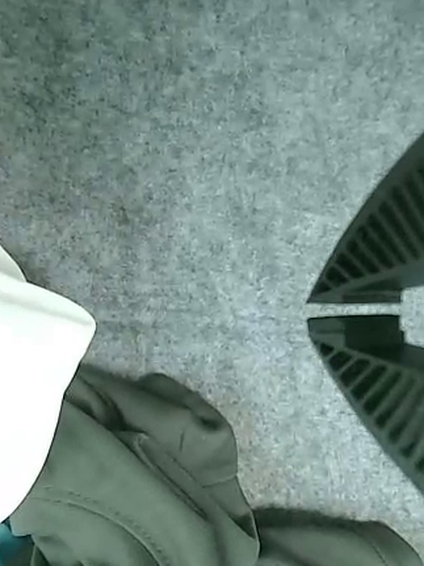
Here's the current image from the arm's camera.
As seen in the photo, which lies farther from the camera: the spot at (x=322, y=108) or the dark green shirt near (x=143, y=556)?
the spot at (x=322, y=108)
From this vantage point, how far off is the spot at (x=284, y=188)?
~23.8 cm
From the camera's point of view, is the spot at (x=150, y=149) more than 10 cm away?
yes
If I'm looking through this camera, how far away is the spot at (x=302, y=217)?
~24.0 cm
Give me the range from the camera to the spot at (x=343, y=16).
~23.7 cm
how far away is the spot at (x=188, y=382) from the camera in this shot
~23.8 cm
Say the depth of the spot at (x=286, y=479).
~25.0 cm
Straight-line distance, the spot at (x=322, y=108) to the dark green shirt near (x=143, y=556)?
~17.9 cm
